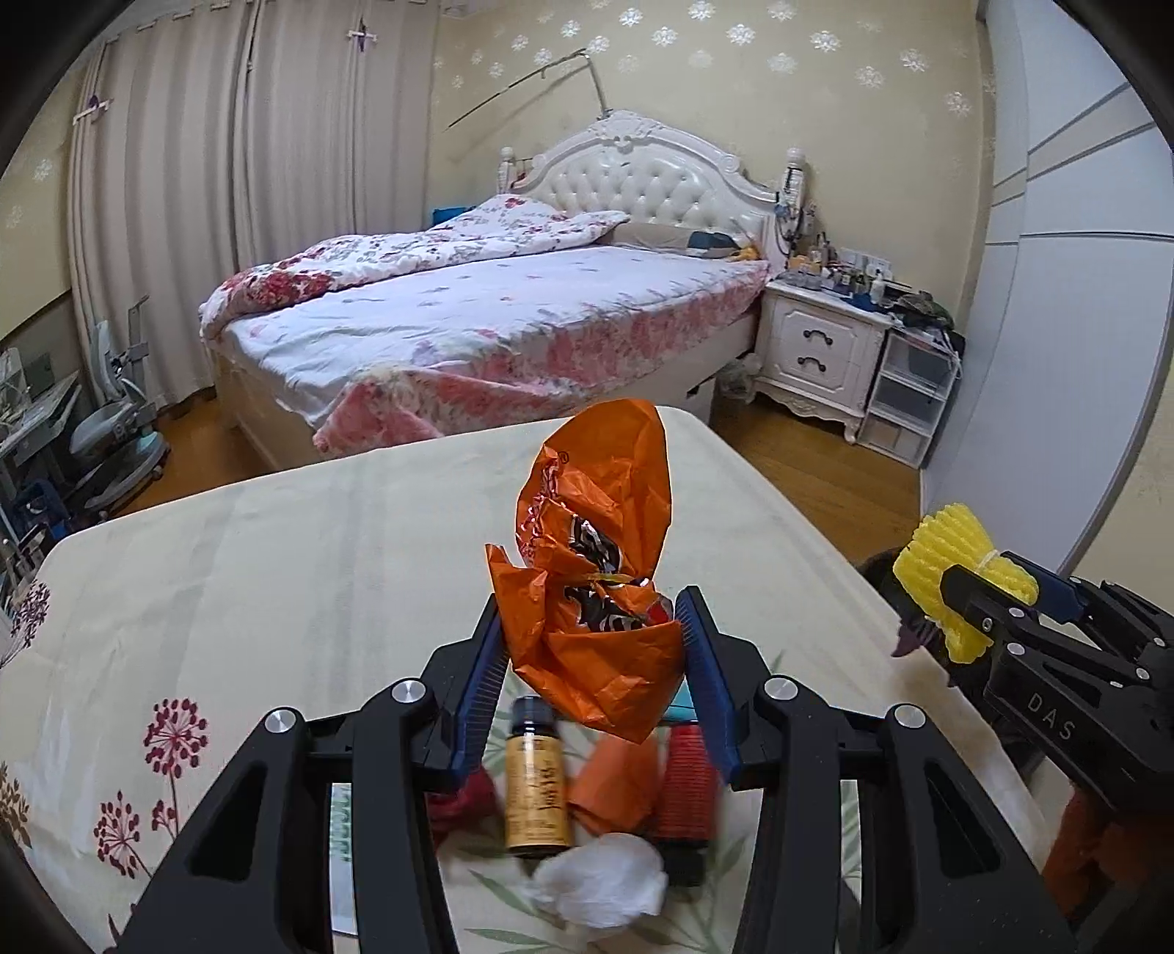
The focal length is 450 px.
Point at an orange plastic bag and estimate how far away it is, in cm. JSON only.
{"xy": [593, 637], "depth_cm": 10.0}
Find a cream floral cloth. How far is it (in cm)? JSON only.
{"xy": [307, 588], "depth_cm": 24.0}
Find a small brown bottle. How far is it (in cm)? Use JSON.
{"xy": [536, 783], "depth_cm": 14.6}
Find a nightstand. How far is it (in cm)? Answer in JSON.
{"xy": [817, 346], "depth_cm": 158.0}
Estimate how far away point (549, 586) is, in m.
0.108
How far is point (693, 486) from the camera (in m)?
0.338
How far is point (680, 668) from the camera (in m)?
0.104
